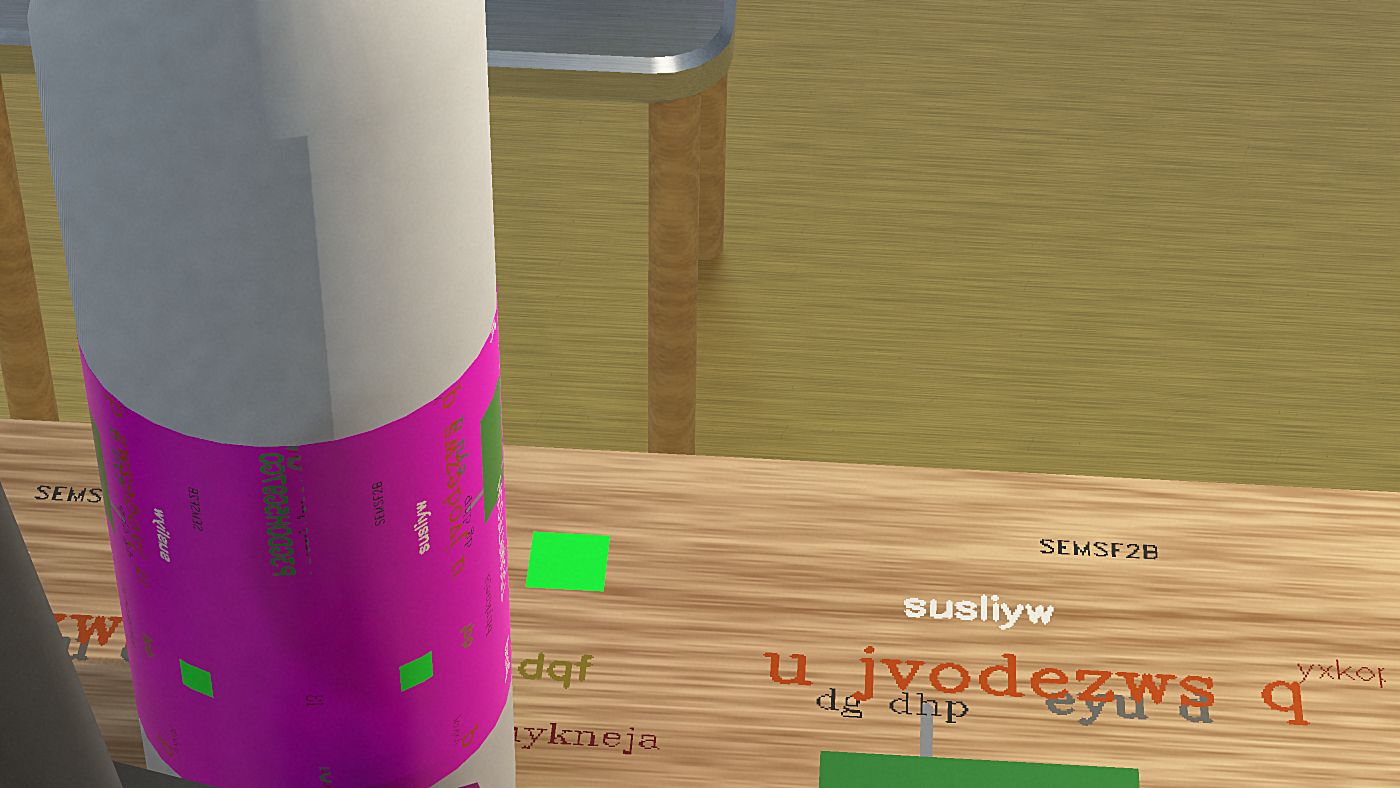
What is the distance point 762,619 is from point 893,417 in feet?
4.37

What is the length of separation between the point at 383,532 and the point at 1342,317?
64.82 inches

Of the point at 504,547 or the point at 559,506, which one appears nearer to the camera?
the point at 504,547

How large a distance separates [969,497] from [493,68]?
2.837ft

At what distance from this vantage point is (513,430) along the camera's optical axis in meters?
2.12

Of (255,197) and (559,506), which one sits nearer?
(255,197)

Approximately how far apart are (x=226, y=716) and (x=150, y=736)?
40 mm

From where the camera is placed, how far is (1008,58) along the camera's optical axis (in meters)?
2.44

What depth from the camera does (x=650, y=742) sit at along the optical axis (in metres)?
0.78

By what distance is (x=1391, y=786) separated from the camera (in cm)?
77.6

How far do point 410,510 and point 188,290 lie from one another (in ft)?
0.25

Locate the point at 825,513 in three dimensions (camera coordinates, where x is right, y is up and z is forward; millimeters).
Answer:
(33, -32, 843)

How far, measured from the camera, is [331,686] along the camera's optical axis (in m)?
0.68

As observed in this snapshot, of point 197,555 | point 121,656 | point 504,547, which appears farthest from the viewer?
point 121,656

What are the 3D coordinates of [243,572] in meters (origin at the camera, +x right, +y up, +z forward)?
(-0.095, -0.037, 0.660)

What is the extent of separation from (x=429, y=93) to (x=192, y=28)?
0.05 metres

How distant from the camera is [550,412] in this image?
84.20 inches

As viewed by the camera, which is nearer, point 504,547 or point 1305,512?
point 504,547

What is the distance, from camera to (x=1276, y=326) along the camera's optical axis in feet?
7.26

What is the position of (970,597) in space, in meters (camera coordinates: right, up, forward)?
(0.070, -0.053, 0.821)

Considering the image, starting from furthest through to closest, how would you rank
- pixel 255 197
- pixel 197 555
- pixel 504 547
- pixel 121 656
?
pixel 121 656 → pixel 504 547 → pixel 197 555 → pixel 255 197

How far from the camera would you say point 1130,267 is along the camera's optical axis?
7.406ft

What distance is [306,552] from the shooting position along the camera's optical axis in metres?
0.66
